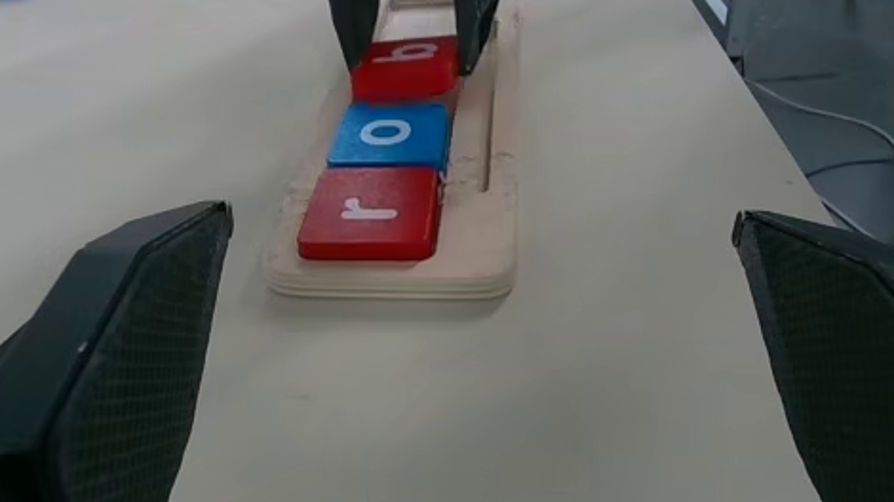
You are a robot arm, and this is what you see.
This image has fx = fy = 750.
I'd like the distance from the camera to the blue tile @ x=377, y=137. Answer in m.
Approximately 0.208 metres

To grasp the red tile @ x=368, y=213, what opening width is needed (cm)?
Approximately 3.2 centimetres

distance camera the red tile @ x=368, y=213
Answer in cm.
Approximately 18.2 centimetres

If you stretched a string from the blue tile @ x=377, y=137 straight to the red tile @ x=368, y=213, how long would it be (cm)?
Approximately 3.4 centimetres

